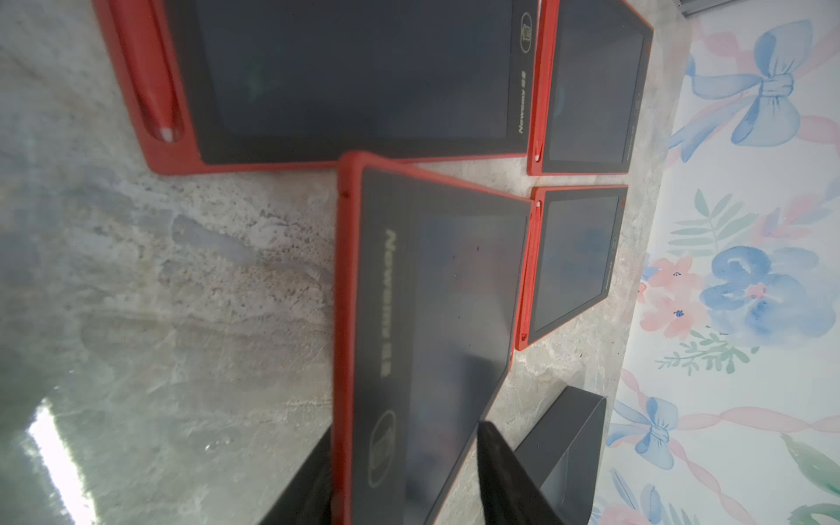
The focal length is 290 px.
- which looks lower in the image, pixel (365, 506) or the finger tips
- In the image, pixel (365, 506) appears lower than the finger tips.
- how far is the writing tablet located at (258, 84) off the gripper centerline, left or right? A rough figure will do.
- That's 6 cm to the left.
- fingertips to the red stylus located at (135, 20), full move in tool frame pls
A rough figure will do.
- Move 8 cm to the left, 11 cm up and 5 cm forward.
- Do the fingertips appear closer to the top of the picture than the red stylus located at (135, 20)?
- No.
